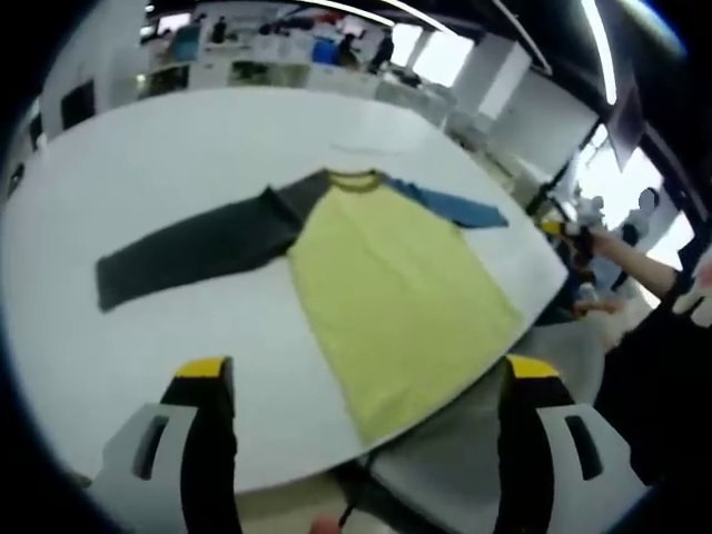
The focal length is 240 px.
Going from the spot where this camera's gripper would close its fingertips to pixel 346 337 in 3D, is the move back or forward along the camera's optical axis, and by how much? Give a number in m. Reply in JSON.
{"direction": "forward", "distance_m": 0.142}

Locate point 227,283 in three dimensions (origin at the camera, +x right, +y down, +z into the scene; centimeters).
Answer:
(-16.7, 2.8, 25.2)

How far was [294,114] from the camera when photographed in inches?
24.29

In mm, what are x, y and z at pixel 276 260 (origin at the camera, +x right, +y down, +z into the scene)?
(-117, 1, 297)

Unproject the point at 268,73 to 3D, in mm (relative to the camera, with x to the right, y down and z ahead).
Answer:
(-1771, -3428, 3069)

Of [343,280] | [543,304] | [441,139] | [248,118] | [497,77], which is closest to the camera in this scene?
[343,280]

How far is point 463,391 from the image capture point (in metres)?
0.27

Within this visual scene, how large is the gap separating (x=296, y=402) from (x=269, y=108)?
2.575 ft

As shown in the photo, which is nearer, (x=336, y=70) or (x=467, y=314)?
(x=467, y=314)

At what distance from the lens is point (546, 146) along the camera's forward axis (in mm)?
3159

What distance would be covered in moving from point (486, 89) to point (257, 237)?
452.6 cm

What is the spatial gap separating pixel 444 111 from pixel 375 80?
2.873 feet

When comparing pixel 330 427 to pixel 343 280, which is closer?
pixel 330 427

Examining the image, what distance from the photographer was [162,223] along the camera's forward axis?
25.5 cm

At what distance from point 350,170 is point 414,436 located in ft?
1.64

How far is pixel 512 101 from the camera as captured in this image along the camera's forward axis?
335.3cm

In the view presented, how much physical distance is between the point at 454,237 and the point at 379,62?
271.5 centimetres

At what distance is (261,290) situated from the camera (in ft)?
0.87

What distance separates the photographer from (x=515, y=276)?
1.579 ft

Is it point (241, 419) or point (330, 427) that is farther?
point (330, 427)

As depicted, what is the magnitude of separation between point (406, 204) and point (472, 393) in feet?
1.24

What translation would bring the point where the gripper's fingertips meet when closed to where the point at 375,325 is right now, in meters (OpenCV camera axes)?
(0.016, 0.031, 0.164)

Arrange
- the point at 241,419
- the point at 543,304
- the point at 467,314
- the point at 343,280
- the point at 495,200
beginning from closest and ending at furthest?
the point at 241,419 → the point at 343,280 → the point at 467,314 → the point at 543,304 → the point at 495,200

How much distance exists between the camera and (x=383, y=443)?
0.657 ft

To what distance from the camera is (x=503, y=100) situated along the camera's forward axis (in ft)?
10.14

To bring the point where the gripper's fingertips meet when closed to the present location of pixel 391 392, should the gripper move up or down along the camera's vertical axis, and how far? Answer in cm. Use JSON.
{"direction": "down", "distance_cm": 10.1}

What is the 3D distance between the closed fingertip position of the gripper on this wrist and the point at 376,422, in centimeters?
15.5
